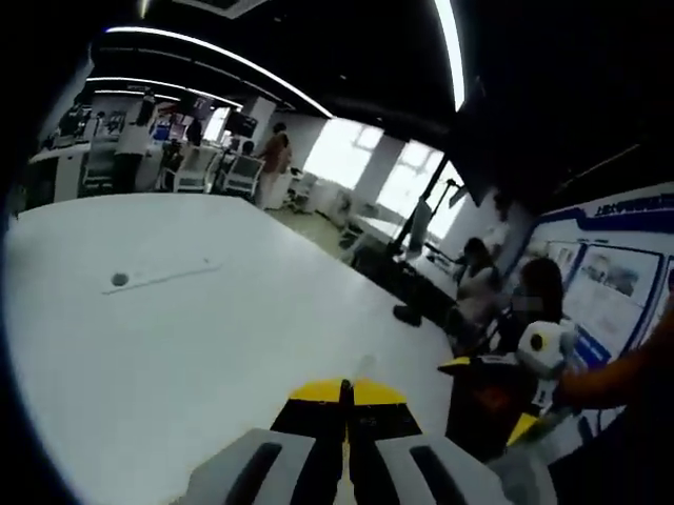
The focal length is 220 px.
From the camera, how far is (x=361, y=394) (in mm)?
89

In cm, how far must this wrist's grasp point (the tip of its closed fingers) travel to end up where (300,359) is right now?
24.4

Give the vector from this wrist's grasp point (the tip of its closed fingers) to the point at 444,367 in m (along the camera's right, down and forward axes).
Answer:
(0.142, 0.084, 0.157)

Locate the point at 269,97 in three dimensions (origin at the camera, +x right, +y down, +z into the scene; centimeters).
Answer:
(-212.7, -477.0, 426.7)

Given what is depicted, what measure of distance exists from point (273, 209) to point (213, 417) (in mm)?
4207

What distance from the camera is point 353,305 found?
0.576m

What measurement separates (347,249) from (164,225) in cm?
199.3

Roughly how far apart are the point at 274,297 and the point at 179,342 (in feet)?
0.764

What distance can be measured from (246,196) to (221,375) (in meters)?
3.318

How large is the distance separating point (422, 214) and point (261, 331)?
2.560ft

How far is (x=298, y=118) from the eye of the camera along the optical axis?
4.919 metres

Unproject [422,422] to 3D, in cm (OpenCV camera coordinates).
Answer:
(12.9, 25.5, 30.9)

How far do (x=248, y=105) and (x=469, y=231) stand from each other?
6.308 meters

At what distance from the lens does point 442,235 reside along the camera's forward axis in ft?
13.349

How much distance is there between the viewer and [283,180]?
3.689 m

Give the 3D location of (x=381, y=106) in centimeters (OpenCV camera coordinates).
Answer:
(64.0, -323.9, 335.5)

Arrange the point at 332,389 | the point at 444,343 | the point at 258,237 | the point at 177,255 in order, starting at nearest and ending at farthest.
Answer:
1. the point at 332,389
2. the point at 177,255
3. the point at 444,343
4. the point at 258,237

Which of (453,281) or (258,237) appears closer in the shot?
(258,237)

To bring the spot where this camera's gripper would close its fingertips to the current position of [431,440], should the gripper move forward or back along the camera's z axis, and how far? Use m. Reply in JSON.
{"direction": "back", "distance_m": 0.072}

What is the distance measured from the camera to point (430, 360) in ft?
1.627

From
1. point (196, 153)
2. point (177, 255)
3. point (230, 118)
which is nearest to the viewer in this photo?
point (177, 255)

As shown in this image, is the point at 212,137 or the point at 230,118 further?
the point at 212,137

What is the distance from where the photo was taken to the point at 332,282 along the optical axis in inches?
25.19

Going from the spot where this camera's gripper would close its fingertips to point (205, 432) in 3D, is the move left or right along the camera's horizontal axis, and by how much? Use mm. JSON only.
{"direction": "left", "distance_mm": 155}

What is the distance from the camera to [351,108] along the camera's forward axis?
12.819 feet

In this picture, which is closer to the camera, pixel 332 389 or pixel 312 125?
pixel 332 389

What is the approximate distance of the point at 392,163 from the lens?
430.2cm
